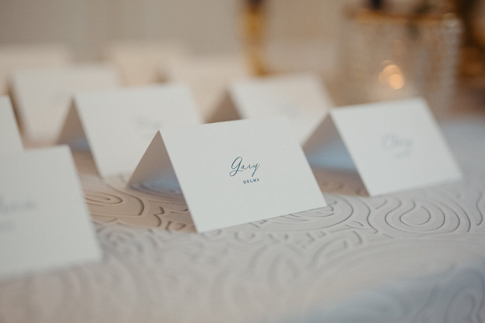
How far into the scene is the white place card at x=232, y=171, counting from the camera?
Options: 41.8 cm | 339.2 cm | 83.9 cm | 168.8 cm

41.8 cm

